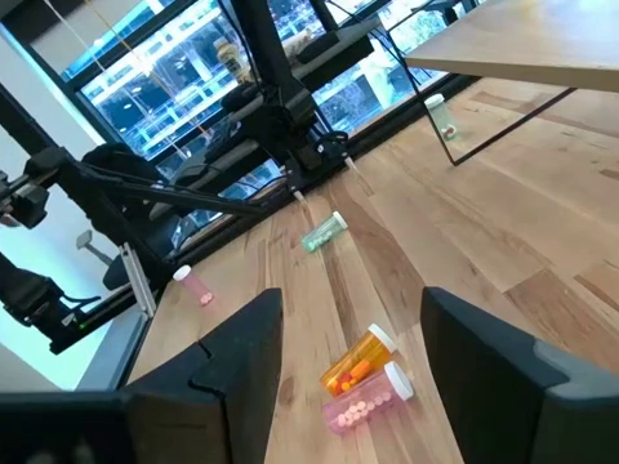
Am I right that the pink bottle at pixel x=383, y=391 is wider than 43 mm?
A: No B: Yes
Answer: A: No
Okay, and how long is the pink bottle at pixel x=383, y=391?
A: 43 mm B: 69 mm
Answer: B: 69 mm
How far from the camera would you say the pink bottle at pixel x=383, y=391 is?
A: 580 mm B: 304 mm
Answer: B: 304 mm
